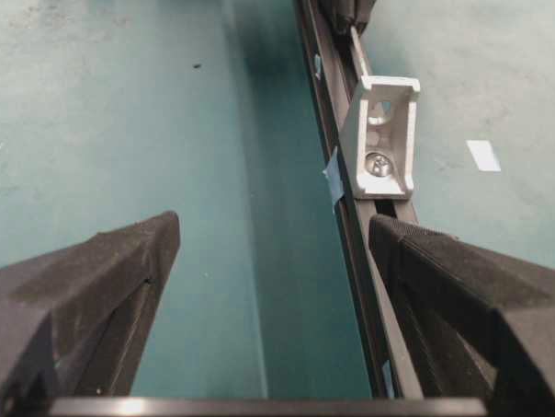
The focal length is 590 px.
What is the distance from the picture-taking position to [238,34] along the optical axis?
286 mm

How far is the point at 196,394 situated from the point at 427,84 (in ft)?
0.608

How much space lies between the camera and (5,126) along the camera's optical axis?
229 millimetres

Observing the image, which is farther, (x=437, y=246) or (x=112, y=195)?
(x=112, y=195)

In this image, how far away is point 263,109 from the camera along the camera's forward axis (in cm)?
25.7

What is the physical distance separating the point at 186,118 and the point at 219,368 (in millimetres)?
111

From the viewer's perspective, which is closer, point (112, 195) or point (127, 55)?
point (112, 195)

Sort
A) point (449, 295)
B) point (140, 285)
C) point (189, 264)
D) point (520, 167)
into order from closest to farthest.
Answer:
1. point (449, 295)
2. point (140, 285)
3. point (189, 264)
4. point (520, 167)

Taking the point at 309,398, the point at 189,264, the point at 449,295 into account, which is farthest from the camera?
the point at 189,264

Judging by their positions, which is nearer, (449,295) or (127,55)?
(449,295)

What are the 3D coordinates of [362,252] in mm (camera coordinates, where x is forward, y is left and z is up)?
(178, -26, -13)

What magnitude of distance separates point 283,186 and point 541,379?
152 millimetres

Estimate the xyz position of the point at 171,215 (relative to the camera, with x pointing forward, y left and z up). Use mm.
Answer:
(162, 30, -2)

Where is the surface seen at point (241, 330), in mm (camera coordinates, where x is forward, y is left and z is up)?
(193, 12, -40)

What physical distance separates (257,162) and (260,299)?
0.204ft

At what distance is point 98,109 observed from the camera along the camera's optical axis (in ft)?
0.797

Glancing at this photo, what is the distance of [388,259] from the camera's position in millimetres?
156

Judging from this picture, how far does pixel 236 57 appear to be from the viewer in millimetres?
276

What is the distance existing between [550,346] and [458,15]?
0.899ft

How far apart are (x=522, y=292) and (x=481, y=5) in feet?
0.913

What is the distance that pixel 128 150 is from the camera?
0.232m

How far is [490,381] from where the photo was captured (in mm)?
125

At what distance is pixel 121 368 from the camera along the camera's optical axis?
0.413ft
